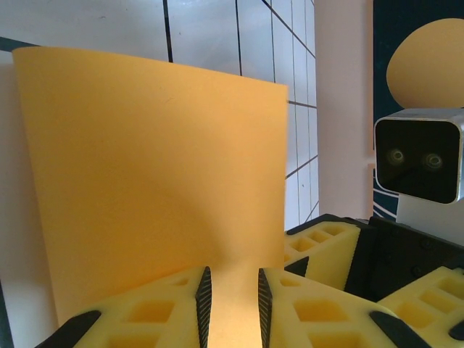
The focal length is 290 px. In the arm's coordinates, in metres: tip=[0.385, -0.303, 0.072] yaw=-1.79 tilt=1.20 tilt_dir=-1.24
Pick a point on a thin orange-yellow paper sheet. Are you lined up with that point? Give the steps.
Thin orange-yellow paper sheet: pixel (158, 156)
Where the gripper would land if lowered vertically: (213, 277)
Gap right in the image ≈ -0.021 m
Gap up in the image ≈ 0.039 m
Image right, in the arm's axes = (cos(yaw), sin(yaw)) = (cos(-1.79), sin(-1.79)) = (-0.217, -0.976)
Image up, in the arm's axes = (-sin(yaw), cos(yaw)) = (0.976, -0.217)
Move = gap right × image right + gap up × image up = -0.021 × (-0.217, -0.976) + 0.039 × (0.976, -0.217) = (0.043, 0.012) m
Goal = tip + move = (0.385, -0.303) + (0.043, 0.012) = (0.428, -0.291) m
Distance to move = √(0.043² + 0.012²) = 0.045 m
Lined up (within 0.02 m)? 0.045 ≥ 0.02, so no
